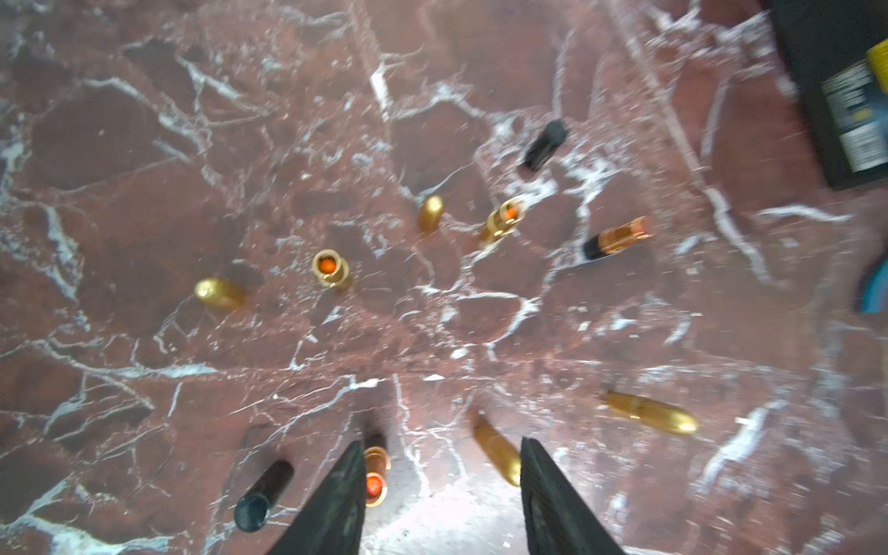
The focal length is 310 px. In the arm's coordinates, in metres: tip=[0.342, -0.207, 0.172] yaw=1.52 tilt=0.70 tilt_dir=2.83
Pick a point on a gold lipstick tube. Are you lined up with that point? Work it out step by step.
Gold lipstick tube: at (664, 417)
Going straight down, the gripper lands at: (401, 385)
Error right in the image ≈ 0.180 m
Error up in the image ≈ -0.018 m
Image right, in the arm's axes = (cos(yaw), sin(yaw)) = (cos(1.52), sin(1.52)) = (0.051, 0.999)
Image up, in the arm's axes = (-sin(yaw), cos(yaw)) = (-0.999, 0.051)
Move = error right × image right + error up × image up = 0.180 × (0.051, 0.999) + (-0.018) × (-0.999, 0.051) = (0.027, 0.179) m
Goal = tip + move = (0.342, -0.207) + (0.027, 0.179) = (0.369, -0.028) m
Length of the move = √(0.027² + 0.179²) = 0.181 m
Lined up (within 0.02 m)? 0.181 ≥ 0.02, so no
